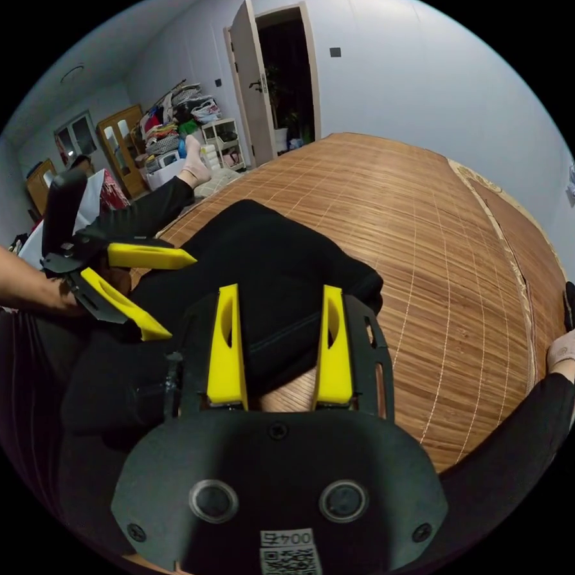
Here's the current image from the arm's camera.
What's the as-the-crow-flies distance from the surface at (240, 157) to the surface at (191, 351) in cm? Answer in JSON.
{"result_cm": 252.1}
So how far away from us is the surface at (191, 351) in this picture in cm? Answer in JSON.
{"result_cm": 7.2}
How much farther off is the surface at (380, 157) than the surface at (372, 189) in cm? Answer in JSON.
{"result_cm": 17.1}
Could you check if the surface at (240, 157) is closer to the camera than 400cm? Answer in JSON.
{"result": true}
